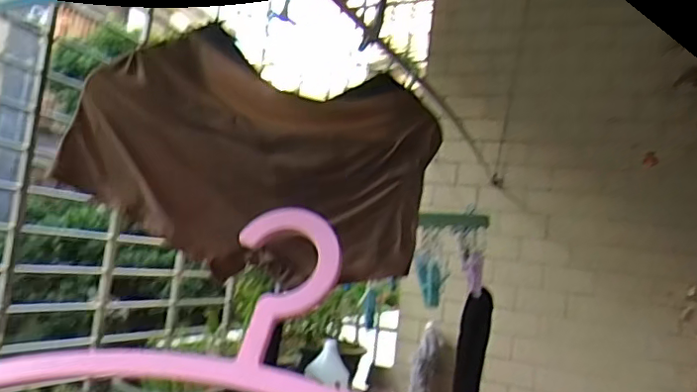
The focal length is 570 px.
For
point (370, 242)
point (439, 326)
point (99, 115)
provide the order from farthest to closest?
1. point (439, 326)
2. point (370, 242)
3. point (99, 115)

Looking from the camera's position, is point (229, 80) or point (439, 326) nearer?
point (229, 80)

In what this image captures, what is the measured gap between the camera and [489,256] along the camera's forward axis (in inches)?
93.31

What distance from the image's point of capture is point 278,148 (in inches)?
23.46

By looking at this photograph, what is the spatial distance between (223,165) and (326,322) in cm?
190.3

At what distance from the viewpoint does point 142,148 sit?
569 millimetres

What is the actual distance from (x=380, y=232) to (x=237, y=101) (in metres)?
0.208

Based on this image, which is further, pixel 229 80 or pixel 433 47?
pixel 433 47

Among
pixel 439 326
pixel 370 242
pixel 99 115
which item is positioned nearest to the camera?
pixel 99 115

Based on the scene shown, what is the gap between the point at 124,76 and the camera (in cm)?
56.6

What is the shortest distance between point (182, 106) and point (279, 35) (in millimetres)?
1907

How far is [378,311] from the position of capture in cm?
254.8

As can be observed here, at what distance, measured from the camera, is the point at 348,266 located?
62.2cm

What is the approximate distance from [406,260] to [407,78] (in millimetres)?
370

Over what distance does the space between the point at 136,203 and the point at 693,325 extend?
82.74 inches

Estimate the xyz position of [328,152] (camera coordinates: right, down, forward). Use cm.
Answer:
(-2.2, -4.6, 61.0)

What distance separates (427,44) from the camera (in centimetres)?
250.2

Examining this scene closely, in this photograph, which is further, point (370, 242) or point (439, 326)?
point (439, 326)

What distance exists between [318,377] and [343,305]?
47.0cm

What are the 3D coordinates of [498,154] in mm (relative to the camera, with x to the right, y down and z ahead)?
(596, -163, 2266)

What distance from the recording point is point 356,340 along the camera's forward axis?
2.579 metres

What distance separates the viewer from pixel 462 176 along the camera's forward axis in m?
2.355

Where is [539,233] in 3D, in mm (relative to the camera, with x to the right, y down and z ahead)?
(740, 144, 2212)
